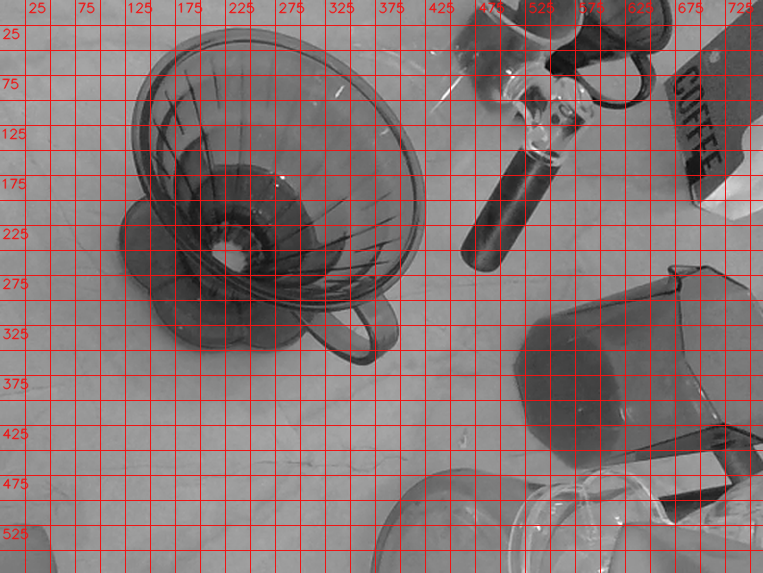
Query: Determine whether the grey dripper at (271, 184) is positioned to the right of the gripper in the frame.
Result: no
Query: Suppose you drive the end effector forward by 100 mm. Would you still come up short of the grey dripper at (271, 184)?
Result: yes
